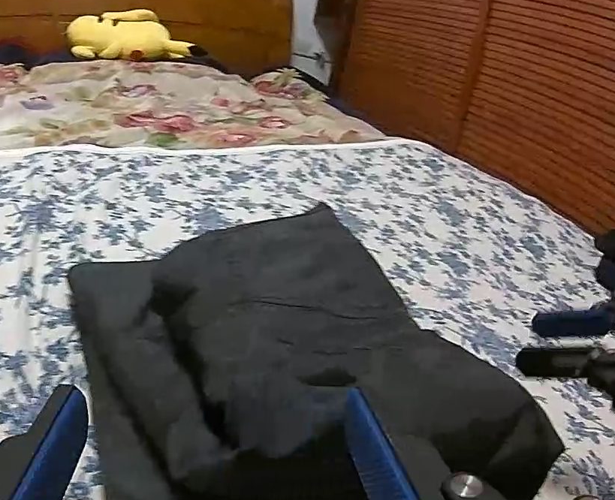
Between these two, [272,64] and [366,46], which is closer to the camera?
[366,46]

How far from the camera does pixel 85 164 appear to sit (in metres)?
0.637

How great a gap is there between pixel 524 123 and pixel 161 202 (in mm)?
929

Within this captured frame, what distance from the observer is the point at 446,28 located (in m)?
1.268

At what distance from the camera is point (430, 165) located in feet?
3.116

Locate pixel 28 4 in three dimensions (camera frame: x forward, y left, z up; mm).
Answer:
(1328, 974, 952)

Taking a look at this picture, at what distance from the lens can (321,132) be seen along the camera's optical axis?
114.4 cm

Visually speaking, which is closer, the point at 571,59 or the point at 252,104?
the point at 571,59

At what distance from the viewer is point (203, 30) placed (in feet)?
5.619

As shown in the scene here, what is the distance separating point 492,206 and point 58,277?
74.9 cm

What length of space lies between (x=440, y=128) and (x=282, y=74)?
0.694m

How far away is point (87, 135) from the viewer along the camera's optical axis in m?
0.783

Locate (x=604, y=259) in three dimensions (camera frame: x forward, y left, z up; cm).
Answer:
(67.8, -51.3, -0.5)

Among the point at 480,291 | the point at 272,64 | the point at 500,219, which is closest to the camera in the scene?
the point at 480,291

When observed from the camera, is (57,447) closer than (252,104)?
Yes

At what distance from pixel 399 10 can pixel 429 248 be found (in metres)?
1.153

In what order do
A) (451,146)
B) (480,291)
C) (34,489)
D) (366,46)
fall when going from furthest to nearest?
(366,46)
(451,146)
(480,291)
(34,489)

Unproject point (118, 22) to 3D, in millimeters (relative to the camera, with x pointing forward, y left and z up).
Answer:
(1439, 640, 839)

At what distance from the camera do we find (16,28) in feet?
4.364

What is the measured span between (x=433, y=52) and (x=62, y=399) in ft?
4.822

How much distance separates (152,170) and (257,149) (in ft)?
0.838

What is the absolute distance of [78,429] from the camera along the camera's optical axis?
97 mm

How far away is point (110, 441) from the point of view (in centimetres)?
22.2
